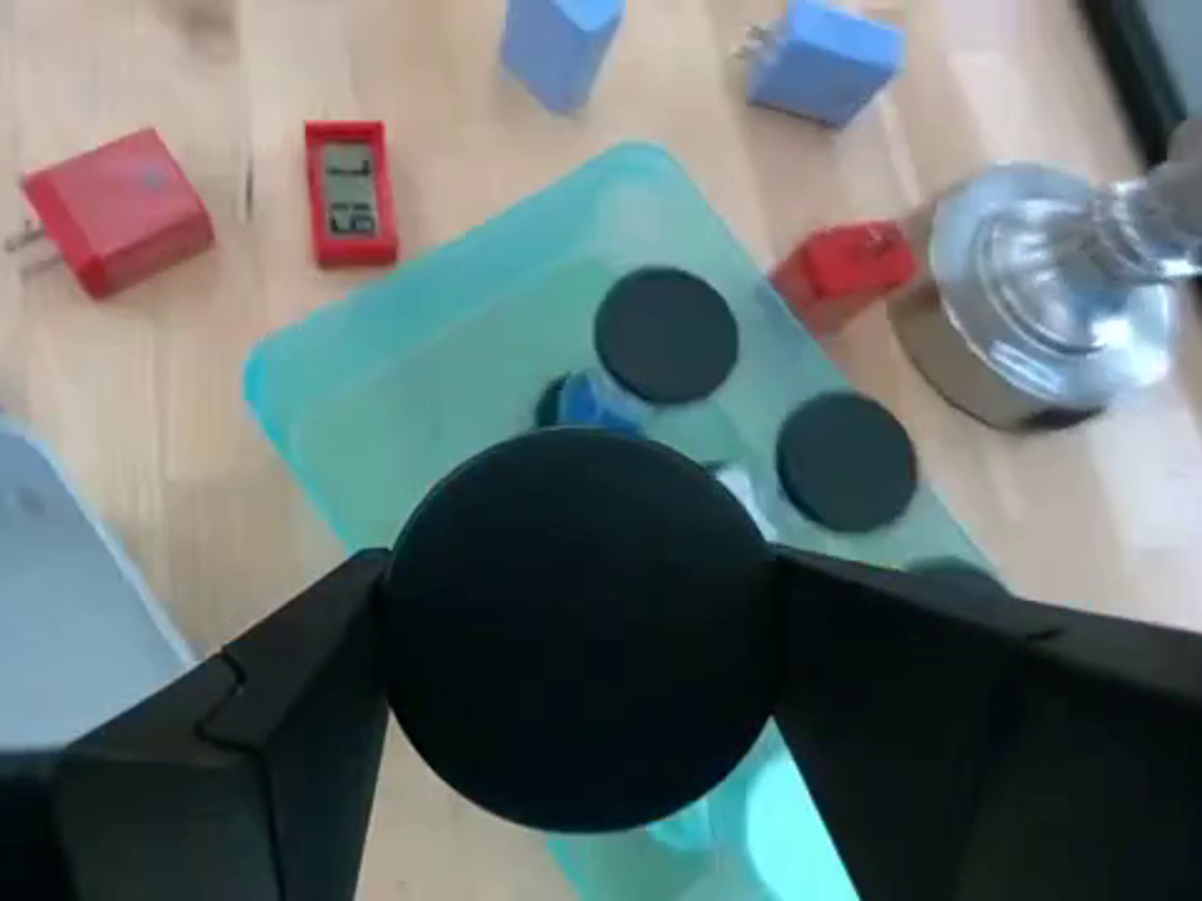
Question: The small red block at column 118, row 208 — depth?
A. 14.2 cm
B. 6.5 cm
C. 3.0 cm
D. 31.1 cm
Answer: D.

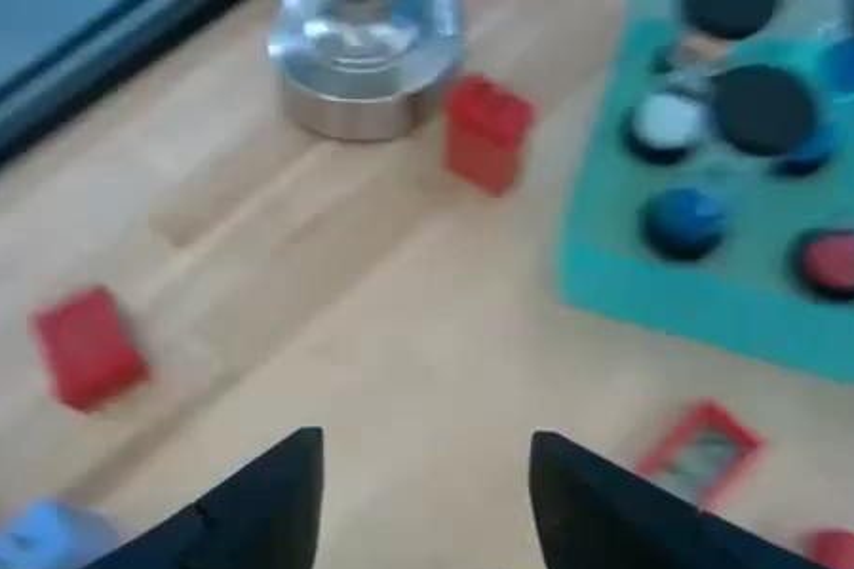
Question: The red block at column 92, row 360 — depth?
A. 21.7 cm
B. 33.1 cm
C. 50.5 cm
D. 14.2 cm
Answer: B.

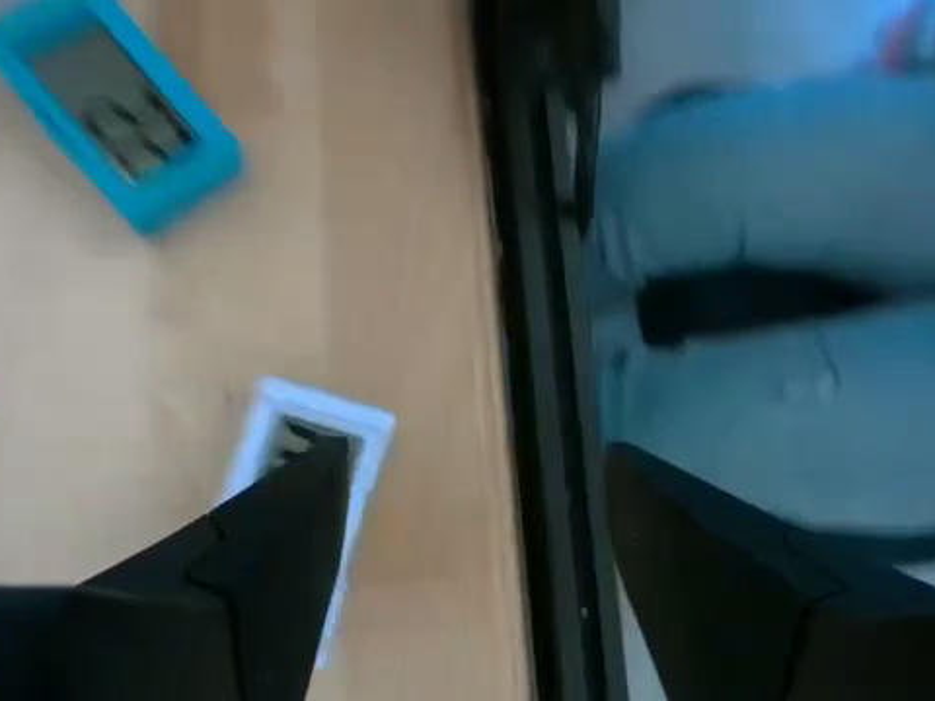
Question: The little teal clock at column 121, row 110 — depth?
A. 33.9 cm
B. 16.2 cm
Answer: B.

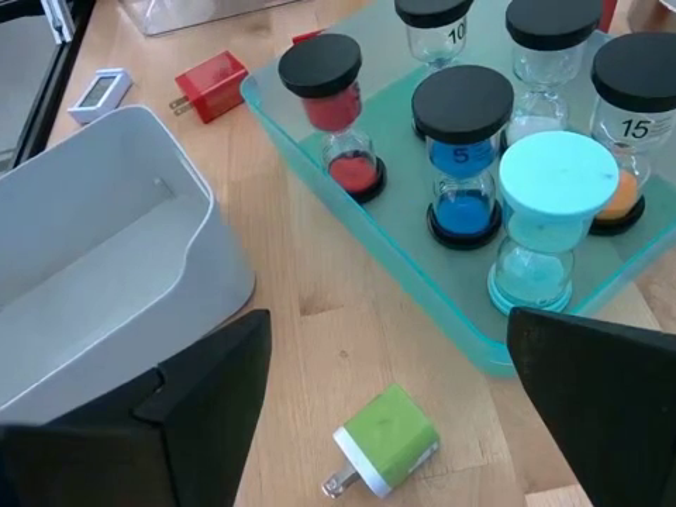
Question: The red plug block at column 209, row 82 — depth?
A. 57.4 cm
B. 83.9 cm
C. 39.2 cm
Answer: C.

